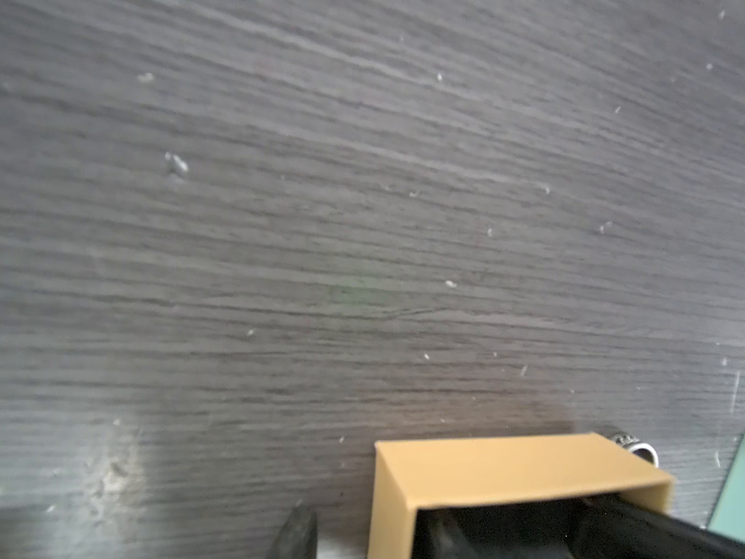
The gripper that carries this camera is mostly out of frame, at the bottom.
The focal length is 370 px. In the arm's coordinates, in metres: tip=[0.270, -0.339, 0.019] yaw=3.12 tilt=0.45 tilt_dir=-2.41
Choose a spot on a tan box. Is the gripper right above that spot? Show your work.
Tan box: pixel (471, 471)
Where the gripper would land: (362, 526)
Error right in the picture ≈ 0.023 m
Error up in the picture ≈ 0.017 m
Picture right, in the arm's axes = (cos(yaw), sin(yaw)) = (cos(3.12), sin(3.12)) = (-1.000, 0.022)
Picture up, in the arm's axes = (-sin(yaw), cos(yaw)) = (-0.022, -1.000)
Move = error right · picture right + error up · picture up = 0.023 · (-1.000, 0.022) + 0.017 · (-0.022, -1.000) = (-0.023, -0.016) m
Target = tip + move = (0.270, -0.339) + (-0.023, -0.016) = (0.247, -0.355) m
Distance to move = √((-0.023)² + (-0.016)²) = 0.028 m
Lined up (within 0.02 m)? 0.028 ≥ 0.02, so no
